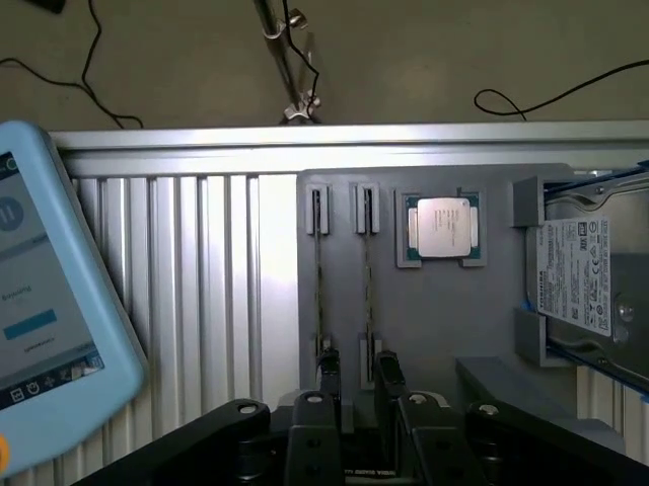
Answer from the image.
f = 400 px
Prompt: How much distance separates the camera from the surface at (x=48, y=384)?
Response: 0.276 metres

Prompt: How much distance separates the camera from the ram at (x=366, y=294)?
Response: 0.295 metres

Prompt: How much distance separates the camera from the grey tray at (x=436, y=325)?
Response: 0.295 metres

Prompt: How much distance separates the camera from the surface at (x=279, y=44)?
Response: 0.494 metres

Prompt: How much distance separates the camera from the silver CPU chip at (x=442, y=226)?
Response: 0.281 metres

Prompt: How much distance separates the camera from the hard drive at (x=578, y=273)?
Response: 0.222 metres

